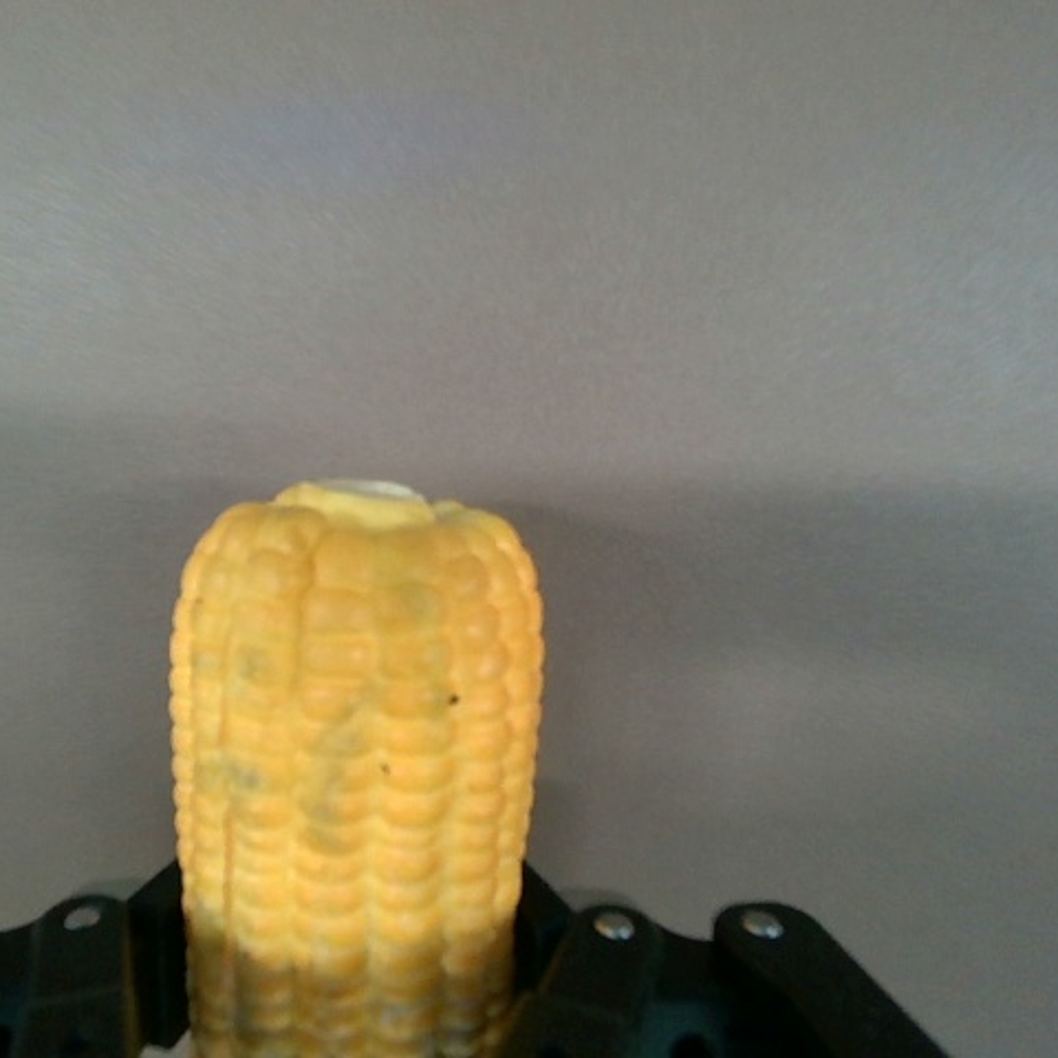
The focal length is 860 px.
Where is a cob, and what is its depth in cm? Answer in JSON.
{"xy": [360, 640], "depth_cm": 10.3}
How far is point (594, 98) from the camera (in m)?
0.144
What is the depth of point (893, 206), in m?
0.144
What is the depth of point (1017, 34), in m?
0.138
